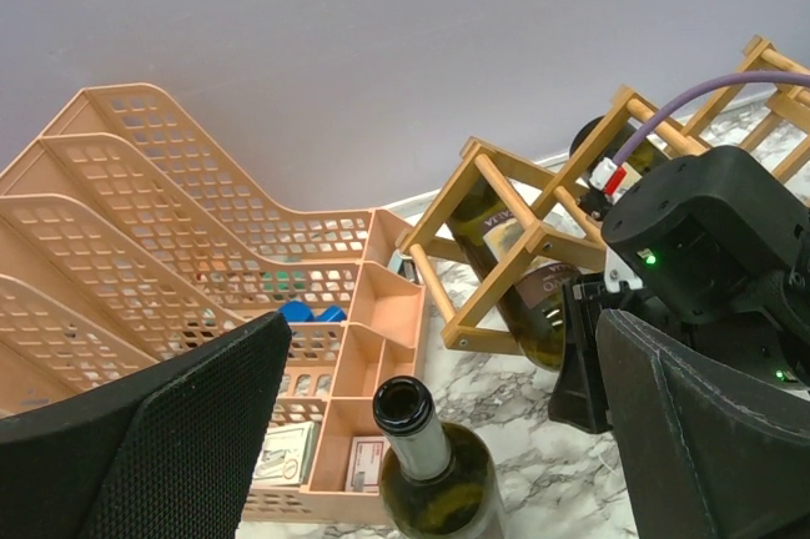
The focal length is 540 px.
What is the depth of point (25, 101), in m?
0.537
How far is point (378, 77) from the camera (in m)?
0.637
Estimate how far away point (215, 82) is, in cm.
58.2
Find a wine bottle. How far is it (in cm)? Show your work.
Location: (438, 489)
Edges: (382, 466), (491, 457)
Apparent size = sqrt((491 - 382)^2 + (466 - 457)^2) = 109 px
True size ≈ 6.6 cm
Distance from the camera = focal length * true size / apparent size = 540 * 6.6 / 109 = 32.7 cm
